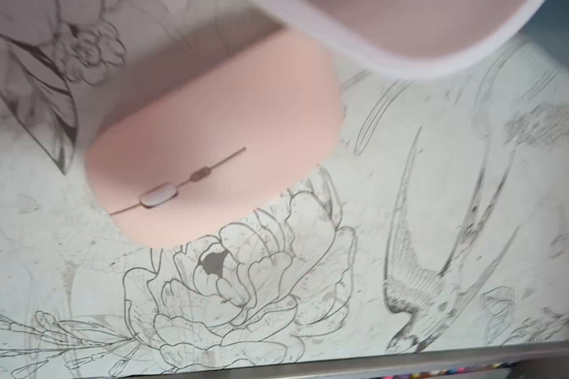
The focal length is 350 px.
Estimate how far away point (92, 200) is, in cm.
15.3
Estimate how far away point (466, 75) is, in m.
0.187
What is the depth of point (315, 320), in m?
0.228
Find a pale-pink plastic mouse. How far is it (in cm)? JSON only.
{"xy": [203, 155], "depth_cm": 13.5}
